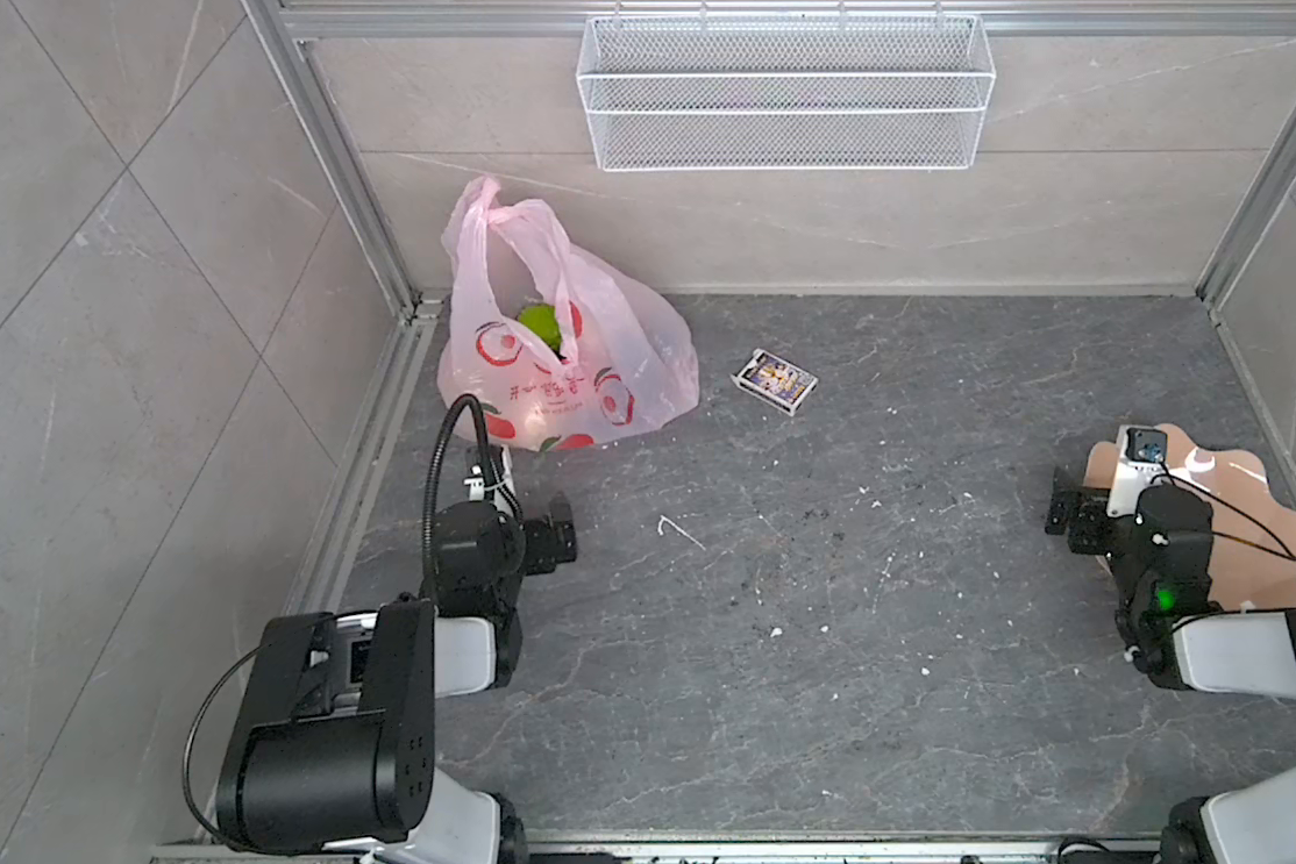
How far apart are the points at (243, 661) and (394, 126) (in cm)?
78.2
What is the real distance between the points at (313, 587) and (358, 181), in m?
0.508
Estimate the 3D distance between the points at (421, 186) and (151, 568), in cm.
56.2
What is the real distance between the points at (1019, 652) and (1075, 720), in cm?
8.2
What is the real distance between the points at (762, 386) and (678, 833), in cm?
51.9
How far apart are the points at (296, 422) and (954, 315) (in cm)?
86.5
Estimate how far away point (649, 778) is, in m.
0.818
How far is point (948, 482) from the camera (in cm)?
103.4
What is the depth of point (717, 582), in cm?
94.8
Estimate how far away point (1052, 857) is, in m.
0.770
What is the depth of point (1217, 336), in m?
1.252
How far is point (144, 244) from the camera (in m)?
0.762
